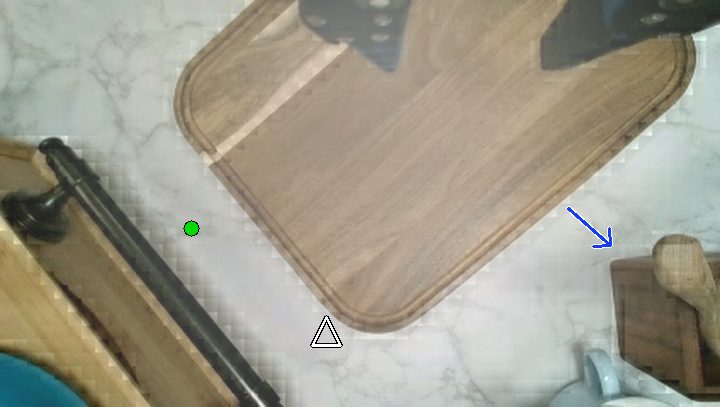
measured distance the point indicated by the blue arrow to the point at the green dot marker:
15 inches
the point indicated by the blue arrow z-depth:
18 inches
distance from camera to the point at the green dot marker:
19 inches
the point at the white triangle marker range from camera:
18 inches
